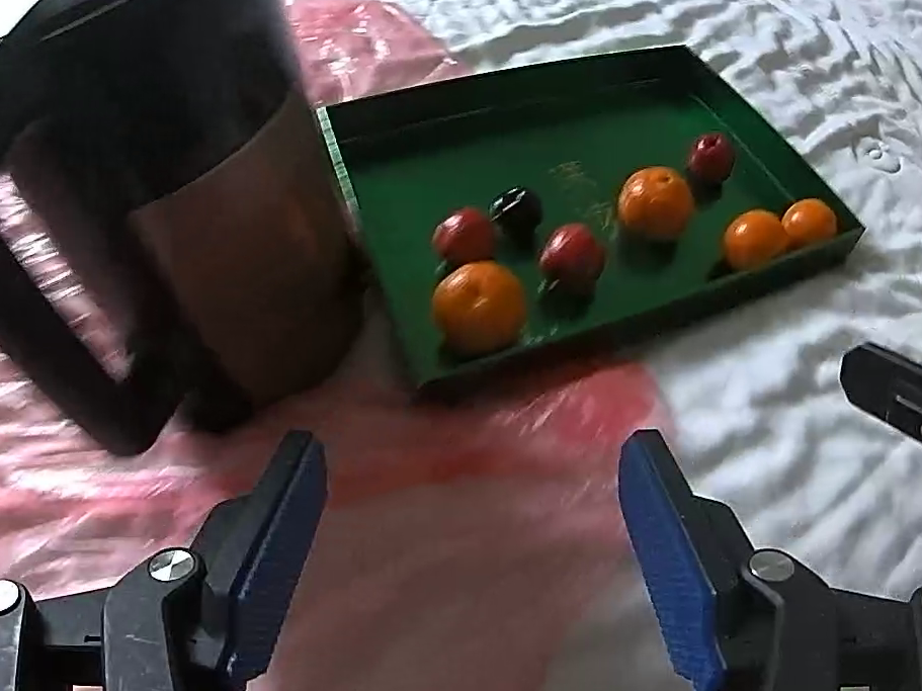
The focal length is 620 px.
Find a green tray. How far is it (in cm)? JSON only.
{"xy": [573, 127], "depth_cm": 44.1}
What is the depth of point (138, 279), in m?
0.207
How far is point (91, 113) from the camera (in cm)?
15.2
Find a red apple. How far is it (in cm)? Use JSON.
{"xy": [466, 237], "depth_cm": 33.6}
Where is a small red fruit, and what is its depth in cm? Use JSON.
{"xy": [573, 255], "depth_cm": 32.7}
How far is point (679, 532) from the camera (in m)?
0.086
